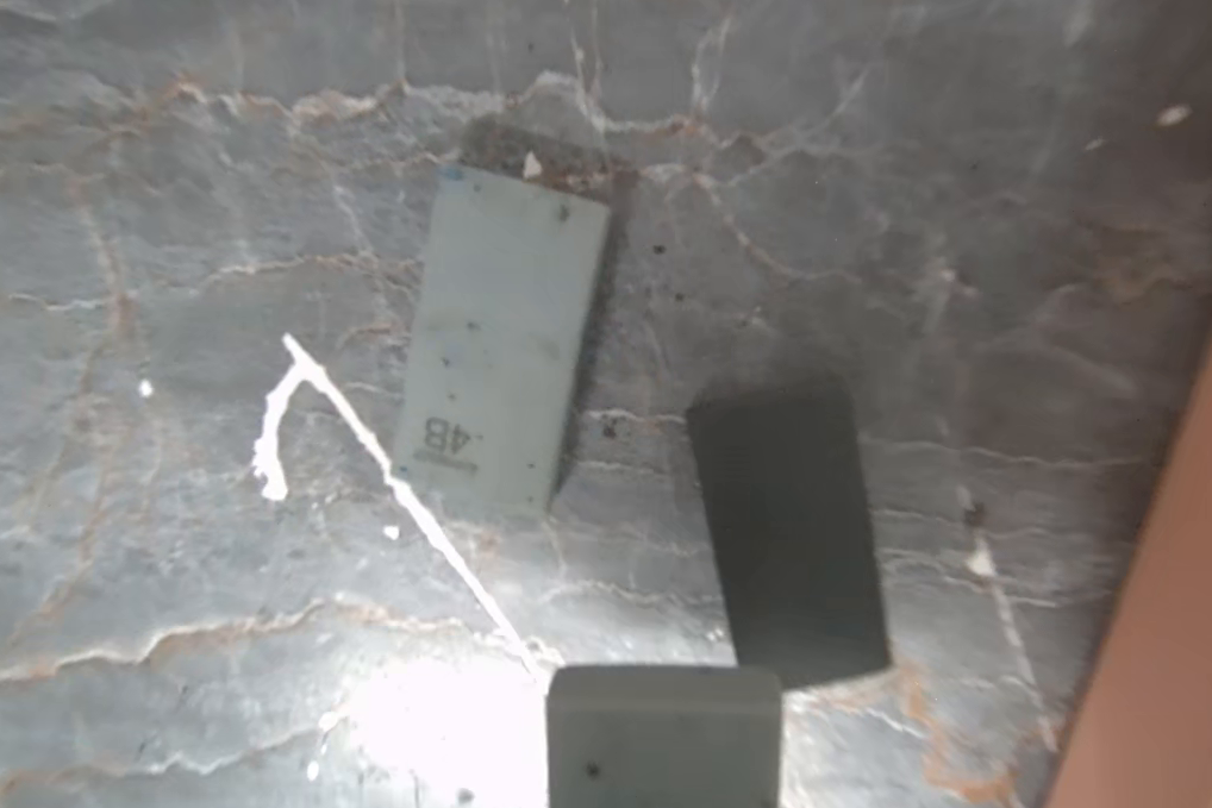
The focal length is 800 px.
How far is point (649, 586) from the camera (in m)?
0.14
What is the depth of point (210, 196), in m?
0.12
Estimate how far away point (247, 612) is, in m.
0.14
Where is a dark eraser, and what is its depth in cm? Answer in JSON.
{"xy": [787, 531], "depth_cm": 13.1}
